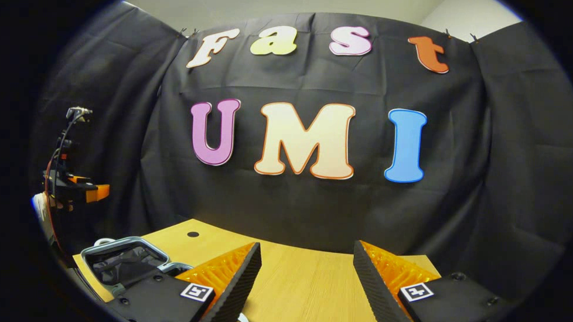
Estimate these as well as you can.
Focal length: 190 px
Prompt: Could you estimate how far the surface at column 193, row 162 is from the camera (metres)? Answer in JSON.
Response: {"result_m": 0.815}

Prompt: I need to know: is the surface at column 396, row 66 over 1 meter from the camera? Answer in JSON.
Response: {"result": false}

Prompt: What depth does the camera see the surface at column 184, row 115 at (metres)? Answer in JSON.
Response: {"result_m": 0.824}

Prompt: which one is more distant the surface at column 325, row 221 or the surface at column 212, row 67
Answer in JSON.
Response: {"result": "surface at column 212, row 67"}

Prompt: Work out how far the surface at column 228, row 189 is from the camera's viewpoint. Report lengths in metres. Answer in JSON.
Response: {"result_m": 0.773}

